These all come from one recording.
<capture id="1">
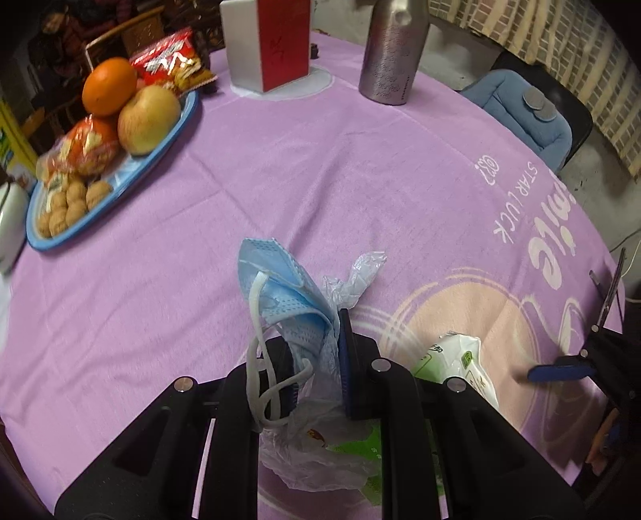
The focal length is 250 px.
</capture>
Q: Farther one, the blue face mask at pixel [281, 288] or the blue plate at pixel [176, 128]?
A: blue plate
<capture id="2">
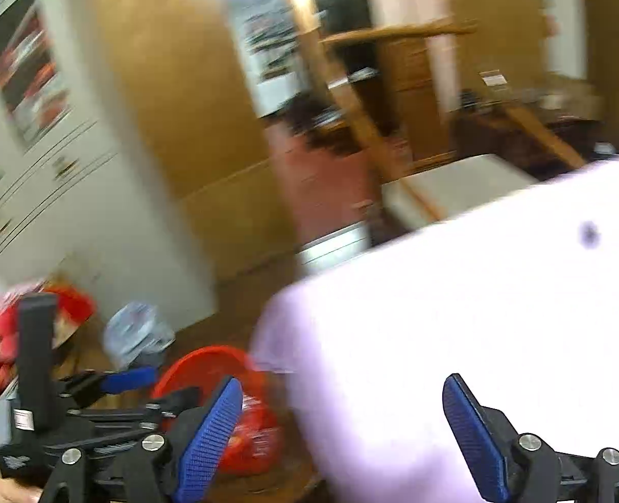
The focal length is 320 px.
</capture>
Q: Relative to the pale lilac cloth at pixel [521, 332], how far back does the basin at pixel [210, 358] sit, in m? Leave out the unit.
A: 0.319
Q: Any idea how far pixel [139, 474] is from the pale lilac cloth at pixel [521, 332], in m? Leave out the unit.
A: 0.232
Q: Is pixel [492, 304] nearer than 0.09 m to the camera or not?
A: Nope
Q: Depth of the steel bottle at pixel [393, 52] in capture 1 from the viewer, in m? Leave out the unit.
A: 0.209
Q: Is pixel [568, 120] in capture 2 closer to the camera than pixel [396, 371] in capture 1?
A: Nope
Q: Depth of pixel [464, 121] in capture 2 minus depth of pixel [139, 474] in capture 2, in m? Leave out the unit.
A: 1.462
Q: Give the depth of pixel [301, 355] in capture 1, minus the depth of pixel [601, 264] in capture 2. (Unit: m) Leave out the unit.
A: -0.116
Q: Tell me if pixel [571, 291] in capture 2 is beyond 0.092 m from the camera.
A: Yep
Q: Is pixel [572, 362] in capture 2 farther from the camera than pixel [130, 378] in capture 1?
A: Yep
